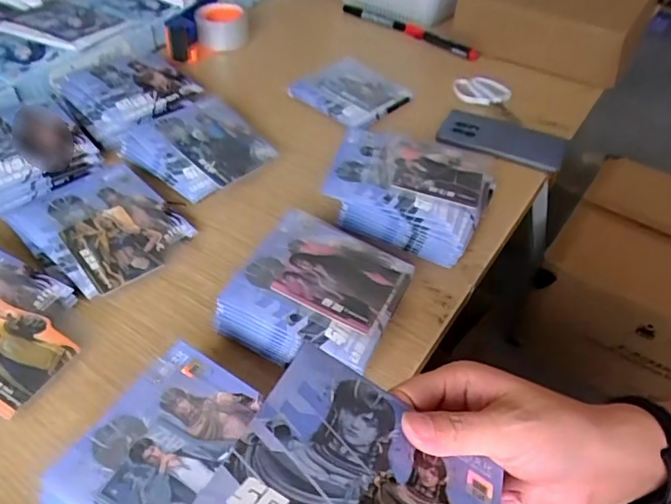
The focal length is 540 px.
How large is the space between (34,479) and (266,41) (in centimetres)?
88.9

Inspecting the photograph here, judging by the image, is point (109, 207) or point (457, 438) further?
point (109, 207)

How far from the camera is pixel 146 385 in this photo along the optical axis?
38.9cm

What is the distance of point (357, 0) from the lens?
1100 millimetres

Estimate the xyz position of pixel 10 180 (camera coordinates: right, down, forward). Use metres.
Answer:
(-0.366, -0.080, 0.607)

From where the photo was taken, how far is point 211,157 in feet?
2.144

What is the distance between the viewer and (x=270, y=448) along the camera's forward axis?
0.783 ft

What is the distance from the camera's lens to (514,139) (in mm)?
730

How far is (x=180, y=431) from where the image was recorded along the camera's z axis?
0.369m

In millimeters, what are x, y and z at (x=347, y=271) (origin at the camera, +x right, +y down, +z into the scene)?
(11, 17, 485)

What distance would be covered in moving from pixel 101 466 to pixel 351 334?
0.670 ft

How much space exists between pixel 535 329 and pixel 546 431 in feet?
3.659

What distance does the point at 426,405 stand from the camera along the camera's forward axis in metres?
0.306

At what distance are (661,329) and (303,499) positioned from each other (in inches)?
43.90

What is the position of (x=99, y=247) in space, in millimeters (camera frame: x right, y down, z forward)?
(-239, -4, 544)

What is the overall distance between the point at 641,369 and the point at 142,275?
3.666 feet

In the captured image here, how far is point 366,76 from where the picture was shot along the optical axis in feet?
2.700

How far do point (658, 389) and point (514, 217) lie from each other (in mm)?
855

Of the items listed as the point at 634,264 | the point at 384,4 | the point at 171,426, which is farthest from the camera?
the point at 634,264

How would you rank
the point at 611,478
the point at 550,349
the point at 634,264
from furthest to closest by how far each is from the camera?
the point at 550,349, the point at 634,264, the point at 611,478

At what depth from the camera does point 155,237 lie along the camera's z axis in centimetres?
56.7

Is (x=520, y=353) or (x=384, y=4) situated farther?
(x=520, y=353)
